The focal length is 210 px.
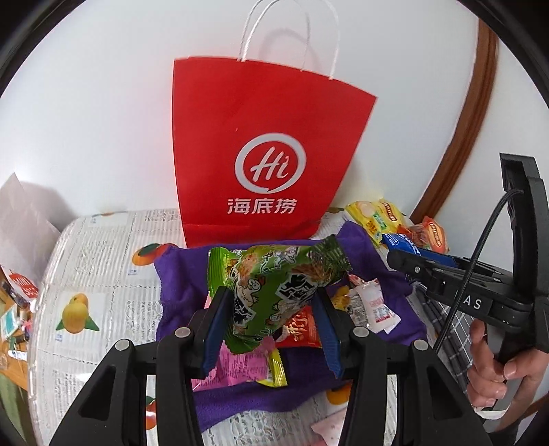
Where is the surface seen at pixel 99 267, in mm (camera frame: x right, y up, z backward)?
(-275, -48, -256)

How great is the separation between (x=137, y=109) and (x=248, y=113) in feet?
0.68

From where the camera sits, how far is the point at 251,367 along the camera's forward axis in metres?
0.18

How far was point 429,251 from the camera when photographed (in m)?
0.18

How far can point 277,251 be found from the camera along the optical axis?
0.316ft

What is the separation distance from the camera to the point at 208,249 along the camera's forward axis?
0.28 metres

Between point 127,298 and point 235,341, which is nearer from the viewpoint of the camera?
point 235,341

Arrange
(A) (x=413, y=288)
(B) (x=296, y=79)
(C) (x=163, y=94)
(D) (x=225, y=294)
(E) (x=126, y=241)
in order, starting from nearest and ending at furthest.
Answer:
(D) (x=225, y=294) → (B) (x=296, y=79) → (C) (x=163, y=94) → (E) (x=126, y=241) → (A) (x=413, y=288)

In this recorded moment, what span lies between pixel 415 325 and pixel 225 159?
0.36m

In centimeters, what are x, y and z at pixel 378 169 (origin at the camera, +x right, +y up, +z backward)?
(26.3, 16.5, -44.2)

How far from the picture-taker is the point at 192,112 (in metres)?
0.17

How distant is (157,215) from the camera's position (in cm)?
36.3

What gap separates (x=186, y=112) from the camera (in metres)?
0.17

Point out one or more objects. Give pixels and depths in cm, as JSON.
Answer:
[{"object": "red paper bag", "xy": [261, 144], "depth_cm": 21.8}, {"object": "green snack packet", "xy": [275, 285], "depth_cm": 9.5}, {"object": "pink packet", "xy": [240, 367], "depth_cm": 17.8}, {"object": "white sachet", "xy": [374, 305], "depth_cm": 27.3}, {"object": "purple cloth", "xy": [185, 274], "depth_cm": 26.2}]

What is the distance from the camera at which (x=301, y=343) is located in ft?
0.72

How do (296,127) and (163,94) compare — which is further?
(163,94)

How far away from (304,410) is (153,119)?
1.488 ft

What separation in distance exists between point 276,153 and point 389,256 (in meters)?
0.16
